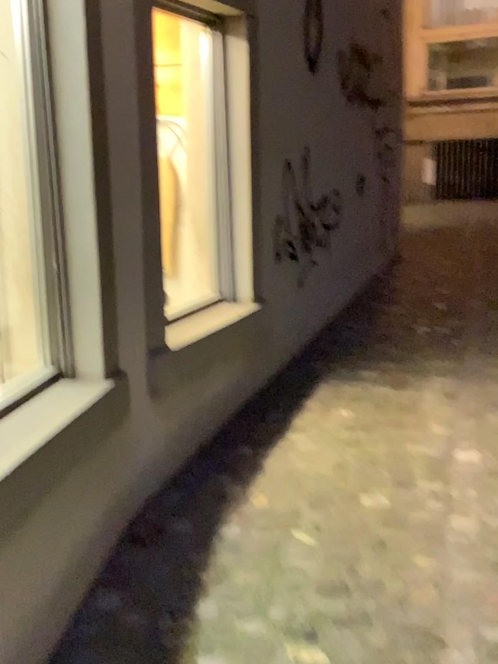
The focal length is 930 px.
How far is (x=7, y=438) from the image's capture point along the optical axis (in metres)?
2.09

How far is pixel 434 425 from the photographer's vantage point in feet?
11.8

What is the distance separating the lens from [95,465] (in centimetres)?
257

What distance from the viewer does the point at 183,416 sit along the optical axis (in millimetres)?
3249

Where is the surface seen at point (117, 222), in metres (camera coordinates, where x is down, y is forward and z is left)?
(-0.33, 2.75, 0.39)

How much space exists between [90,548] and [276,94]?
7.69 ft

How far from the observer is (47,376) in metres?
2.58

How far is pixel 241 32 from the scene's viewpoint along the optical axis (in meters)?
3.93

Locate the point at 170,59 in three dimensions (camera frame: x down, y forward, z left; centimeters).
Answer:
(-96, 328, 28)

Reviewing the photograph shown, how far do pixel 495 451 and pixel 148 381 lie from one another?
4.22ft

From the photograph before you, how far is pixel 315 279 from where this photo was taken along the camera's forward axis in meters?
4.78

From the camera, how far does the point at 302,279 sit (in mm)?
4510

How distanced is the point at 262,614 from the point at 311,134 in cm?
291

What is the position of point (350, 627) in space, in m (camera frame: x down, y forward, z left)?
(0.73, 2.30, -0.25)

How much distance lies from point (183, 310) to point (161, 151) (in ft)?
2.30

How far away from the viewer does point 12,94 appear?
2.57m
